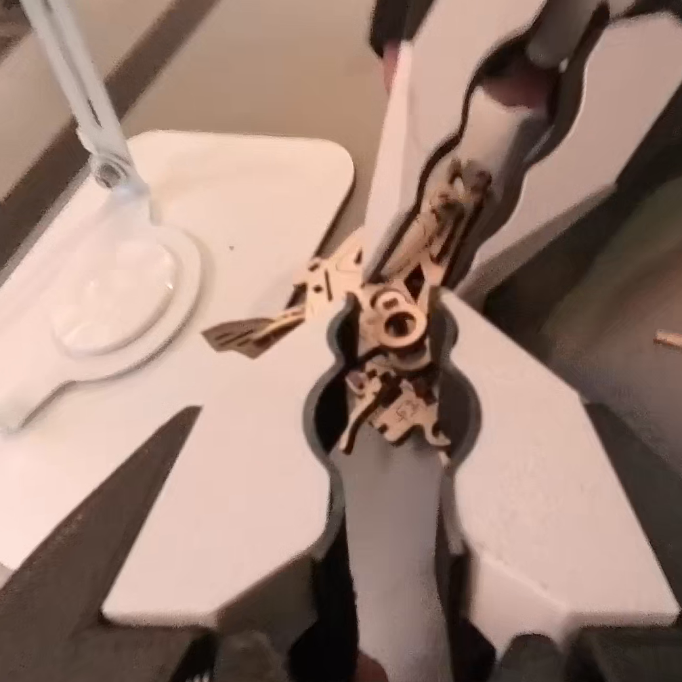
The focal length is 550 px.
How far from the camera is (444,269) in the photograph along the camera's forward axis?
16.0cm

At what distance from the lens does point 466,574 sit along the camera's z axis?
6.8 cm

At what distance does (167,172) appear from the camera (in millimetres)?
314

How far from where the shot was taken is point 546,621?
0.197 feet

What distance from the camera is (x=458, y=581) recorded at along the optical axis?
69mm

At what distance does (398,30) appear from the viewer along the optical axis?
0.17 meters

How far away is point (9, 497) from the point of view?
23.0 centimetres

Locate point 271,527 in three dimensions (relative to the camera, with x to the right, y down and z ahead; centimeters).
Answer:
(-0.9, 2.5, 7.3)

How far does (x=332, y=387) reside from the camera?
10.1 centimetres

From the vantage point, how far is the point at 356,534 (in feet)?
0.58
